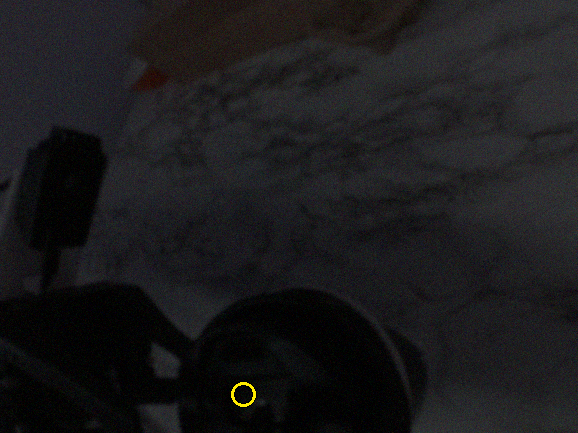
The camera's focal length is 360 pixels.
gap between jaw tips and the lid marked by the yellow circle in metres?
That's about 0.031m.
